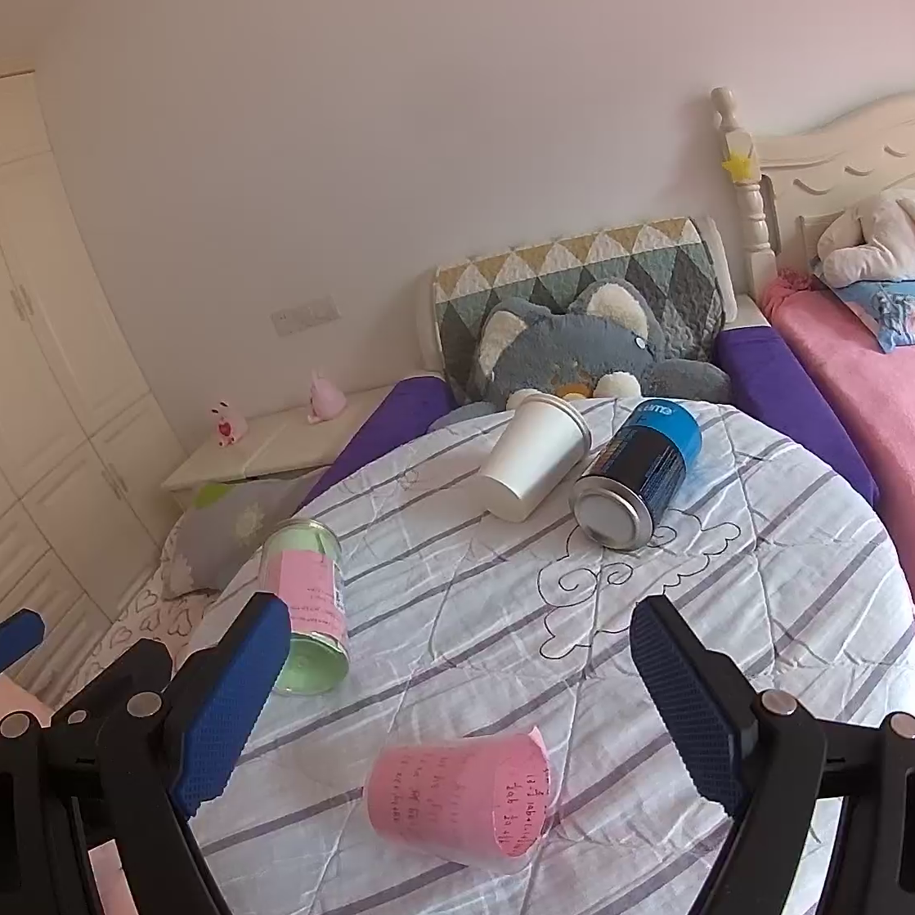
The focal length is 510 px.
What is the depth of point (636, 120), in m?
0.94
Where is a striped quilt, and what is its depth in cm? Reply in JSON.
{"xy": [482, 625], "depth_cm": 32.7}
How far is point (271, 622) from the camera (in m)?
0.10
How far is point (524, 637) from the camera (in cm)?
30.8
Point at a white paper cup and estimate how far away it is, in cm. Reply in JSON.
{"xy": [546, 437], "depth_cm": 40.6}
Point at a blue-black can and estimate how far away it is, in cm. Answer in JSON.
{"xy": [623, 493], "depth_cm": 31.2}
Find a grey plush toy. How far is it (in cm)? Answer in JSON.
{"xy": [596, 349], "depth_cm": 95.6}
